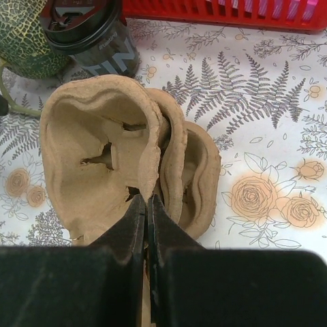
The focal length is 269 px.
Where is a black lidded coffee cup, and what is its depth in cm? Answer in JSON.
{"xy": [94, 34], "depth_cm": 25.1}
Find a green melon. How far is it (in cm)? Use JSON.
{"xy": [13, 37], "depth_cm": 29.8}
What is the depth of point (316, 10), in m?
0.246
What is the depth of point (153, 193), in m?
0.146
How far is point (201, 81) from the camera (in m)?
0.306
